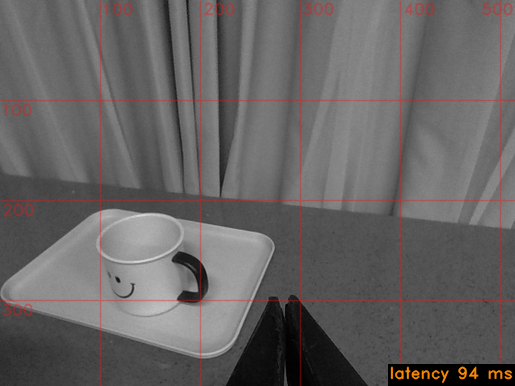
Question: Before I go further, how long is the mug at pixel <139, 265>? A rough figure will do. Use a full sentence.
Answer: The span of the mug at pixel <139, 265> along its longest direction is 120 millimetres.

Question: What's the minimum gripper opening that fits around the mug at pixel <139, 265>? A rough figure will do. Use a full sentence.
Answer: The mug at pixel <139, 265> is approximately 79 millimetres in width.

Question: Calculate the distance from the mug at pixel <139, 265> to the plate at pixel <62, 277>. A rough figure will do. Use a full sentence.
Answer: The vector from the mug at pixel <139, 265> to the plate at pixel <62, 277> has a length of 182 millimetres.

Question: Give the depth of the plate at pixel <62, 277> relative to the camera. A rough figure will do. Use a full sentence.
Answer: Measured from the camera, the plate at pixel <62, 277> is 479 millimetres away.

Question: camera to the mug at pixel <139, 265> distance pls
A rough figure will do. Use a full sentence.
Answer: From the lens, the mug at pixel <139, 265> is about 364 millimetres away.

